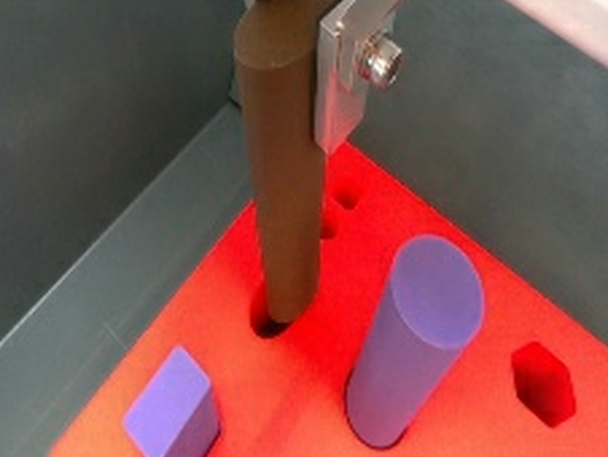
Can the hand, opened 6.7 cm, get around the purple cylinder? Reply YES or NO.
YES.
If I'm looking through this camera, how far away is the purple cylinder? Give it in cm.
Approximately 14.2 cm.
